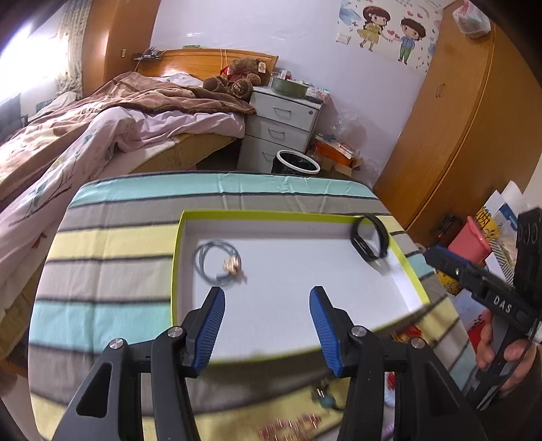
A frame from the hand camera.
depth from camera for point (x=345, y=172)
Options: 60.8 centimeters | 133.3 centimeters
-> 133.3 centimeters
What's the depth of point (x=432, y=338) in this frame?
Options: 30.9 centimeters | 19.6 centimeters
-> 19.6 centimeters
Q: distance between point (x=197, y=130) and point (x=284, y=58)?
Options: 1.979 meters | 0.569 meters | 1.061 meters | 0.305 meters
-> 1.061 meters
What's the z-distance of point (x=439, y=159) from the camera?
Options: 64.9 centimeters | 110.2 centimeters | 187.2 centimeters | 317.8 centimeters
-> 64.9 centimeters
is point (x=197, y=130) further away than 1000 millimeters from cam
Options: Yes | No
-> No
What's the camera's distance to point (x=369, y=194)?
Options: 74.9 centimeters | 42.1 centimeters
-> 42.1 centimeters
